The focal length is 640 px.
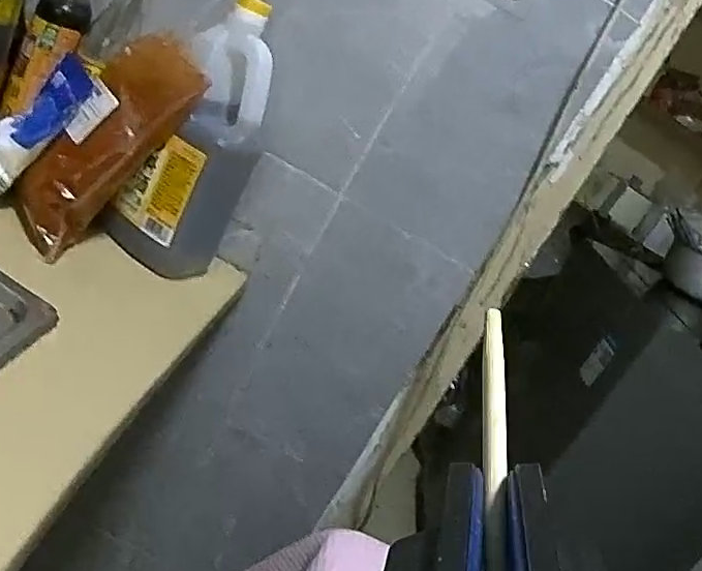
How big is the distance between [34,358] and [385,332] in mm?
376

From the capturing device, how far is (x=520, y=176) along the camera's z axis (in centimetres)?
60.3

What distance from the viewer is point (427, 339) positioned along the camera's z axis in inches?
26.47

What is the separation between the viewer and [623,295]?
114.5 cm

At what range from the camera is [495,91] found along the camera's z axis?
1.899 feet

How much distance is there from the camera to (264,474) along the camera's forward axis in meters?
0.759

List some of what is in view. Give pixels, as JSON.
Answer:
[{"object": "pale wooden chopstick", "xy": [494, 386]}]

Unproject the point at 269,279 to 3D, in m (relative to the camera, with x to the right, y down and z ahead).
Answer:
(-0.087, -0.006, 0.671)

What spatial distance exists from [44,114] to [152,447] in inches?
16.95

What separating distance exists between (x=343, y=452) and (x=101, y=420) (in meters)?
0.395

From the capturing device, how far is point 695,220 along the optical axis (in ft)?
5.627

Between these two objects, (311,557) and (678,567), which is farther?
(678,567)

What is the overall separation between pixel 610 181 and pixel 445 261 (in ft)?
4.562

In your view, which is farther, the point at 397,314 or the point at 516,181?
the point at 397,314

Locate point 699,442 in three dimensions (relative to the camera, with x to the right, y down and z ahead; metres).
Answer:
(0.657, 0.301, 1.059)

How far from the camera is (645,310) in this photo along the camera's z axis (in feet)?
3.463

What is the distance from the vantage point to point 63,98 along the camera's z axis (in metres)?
0.525
